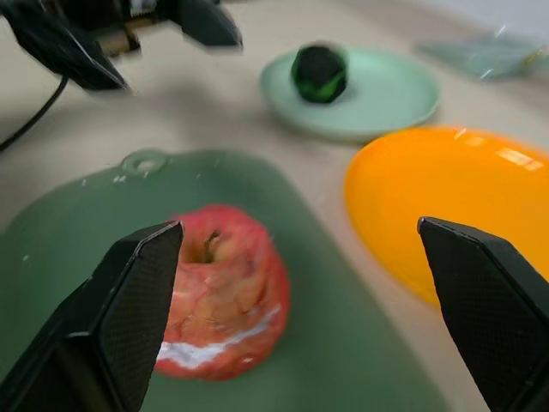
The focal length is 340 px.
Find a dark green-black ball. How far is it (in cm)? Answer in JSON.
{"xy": [319, 68], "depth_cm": 34.7}
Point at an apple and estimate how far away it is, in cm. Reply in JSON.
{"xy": [229, 306], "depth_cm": 14.0}
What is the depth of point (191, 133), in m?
0.328
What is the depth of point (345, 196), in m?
0.258
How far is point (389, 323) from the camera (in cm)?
19.5
